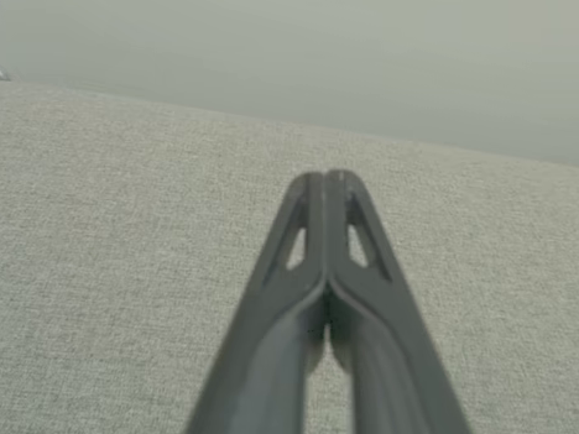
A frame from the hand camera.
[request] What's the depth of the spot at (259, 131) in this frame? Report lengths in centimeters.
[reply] 44.5 cm
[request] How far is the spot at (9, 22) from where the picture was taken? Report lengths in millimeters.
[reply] 669 mm
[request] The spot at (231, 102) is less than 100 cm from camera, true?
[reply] yes
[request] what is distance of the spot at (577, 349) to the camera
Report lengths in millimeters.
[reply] 301 mm
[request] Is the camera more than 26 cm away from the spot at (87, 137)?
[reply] yes
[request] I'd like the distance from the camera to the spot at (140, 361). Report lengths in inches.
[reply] 10.2 in
